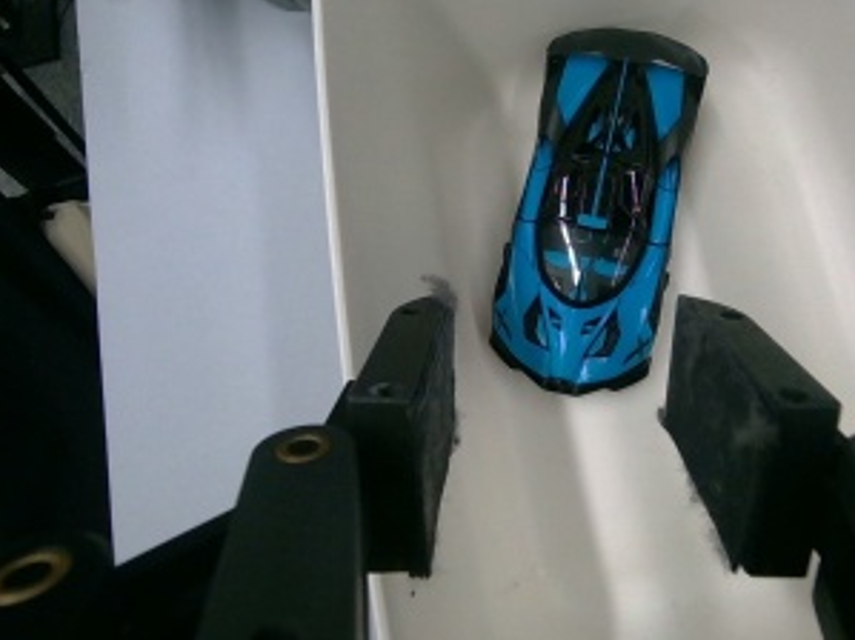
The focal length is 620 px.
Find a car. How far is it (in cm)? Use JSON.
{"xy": [599, 212], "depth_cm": 24.7}
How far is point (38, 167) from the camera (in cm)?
55.4
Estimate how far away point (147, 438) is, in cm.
27.7
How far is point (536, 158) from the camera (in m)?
0.26
